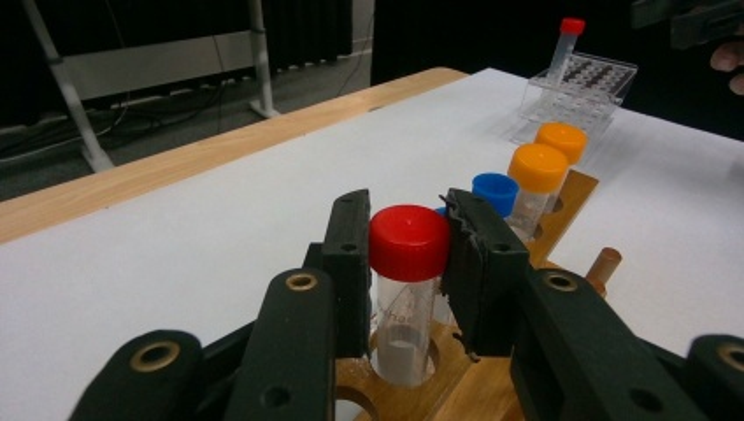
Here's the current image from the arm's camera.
Q1. With the gripper camera view in mind, would the orange cap at (537, 165) be narrower than 3.2 centimeters?
A1. yes

Q2. How far should the blue cap at (493, 186) move left/right, up/down and forward/back, in the camera's frame, to reach where the orange cap at (537, 165) is?
A2. 2.0 centimeters to the right, 0.9 centimeters up, 0.9 centimeters forward

